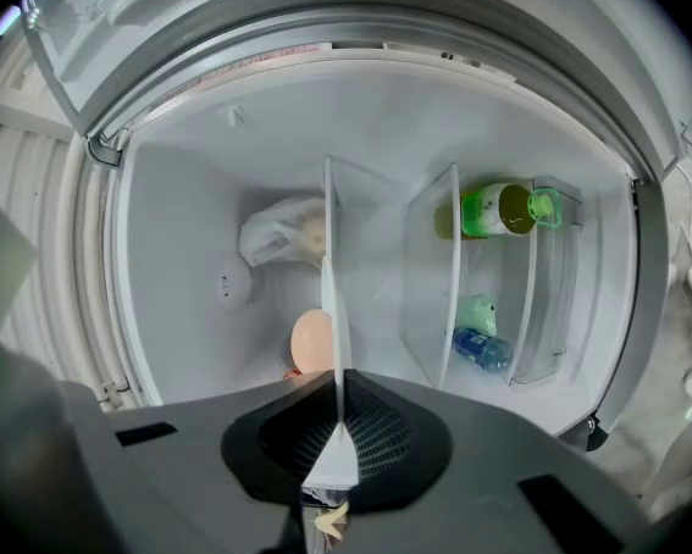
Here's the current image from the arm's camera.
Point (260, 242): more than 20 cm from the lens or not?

Yes.

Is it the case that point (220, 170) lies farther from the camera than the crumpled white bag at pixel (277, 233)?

No.

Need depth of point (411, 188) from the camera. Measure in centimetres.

36.9 cm.

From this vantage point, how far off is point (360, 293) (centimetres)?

56.2 cm.

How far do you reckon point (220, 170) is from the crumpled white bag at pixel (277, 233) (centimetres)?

15.9 cm.

